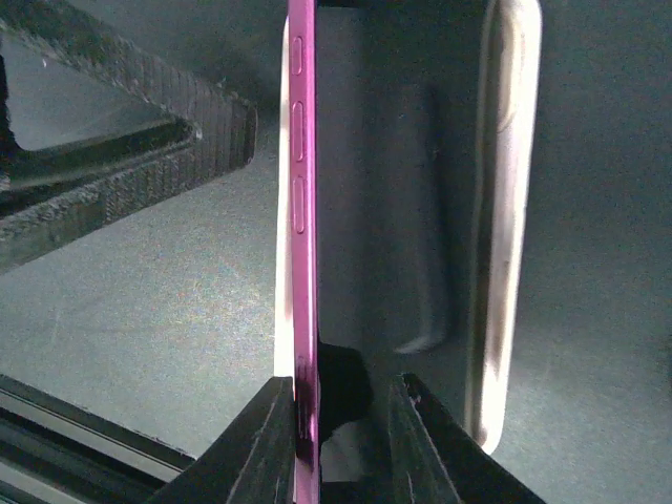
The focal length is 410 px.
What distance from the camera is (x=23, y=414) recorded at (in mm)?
189

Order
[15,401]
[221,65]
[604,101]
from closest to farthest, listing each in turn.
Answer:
[604,101]
[221,65]
[15,401]

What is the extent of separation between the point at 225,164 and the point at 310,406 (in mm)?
62

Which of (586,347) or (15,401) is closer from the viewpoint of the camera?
(586,347)

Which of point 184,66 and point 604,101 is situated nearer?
point 604,101

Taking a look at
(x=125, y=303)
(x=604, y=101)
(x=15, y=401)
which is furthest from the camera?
(x=15, y=401)

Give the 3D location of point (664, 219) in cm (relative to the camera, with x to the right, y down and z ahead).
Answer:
(10.1, -1.0, 12.3)

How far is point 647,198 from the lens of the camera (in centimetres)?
12.3

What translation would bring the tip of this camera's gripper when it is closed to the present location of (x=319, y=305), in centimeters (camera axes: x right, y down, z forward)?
(-0.7, -1.5, 5.3)

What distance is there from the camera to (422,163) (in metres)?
0.136

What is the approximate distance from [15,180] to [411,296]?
0.124 m

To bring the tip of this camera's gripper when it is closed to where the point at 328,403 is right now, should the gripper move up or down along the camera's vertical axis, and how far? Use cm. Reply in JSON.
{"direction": "down", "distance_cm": 2.3}

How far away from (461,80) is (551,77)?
2.7 cm

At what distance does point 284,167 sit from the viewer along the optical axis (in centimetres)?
14.5

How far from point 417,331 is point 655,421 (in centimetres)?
8.0

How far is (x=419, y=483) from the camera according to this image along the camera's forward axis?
2.78 inches

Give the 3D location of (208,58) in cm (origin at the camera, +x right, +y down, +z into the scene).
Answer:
(-4.4, -7.0, 14.7)

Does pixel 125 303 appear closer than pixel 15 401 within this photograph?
Yes

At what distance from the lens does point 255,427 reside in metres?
0.067

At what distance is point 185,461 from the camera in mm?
172

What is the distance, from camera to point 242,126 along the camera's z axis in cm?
9.9

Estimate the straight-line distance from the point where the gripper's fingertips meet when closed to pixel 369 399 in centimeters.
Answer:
5.9

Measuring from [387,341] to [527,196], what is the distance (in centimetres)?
6.7

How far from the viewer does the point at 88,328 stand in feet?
0.567

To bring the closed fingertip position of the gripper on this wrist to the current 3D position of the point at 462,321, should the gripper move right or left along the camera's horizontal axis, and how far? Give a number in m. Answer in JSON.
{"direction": "right", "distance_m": 0.042}

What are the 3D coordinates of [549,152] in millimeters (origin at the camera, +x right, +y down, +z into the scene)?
(68, -31, 127)

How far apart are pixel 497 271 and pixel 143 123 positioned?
0.139 m
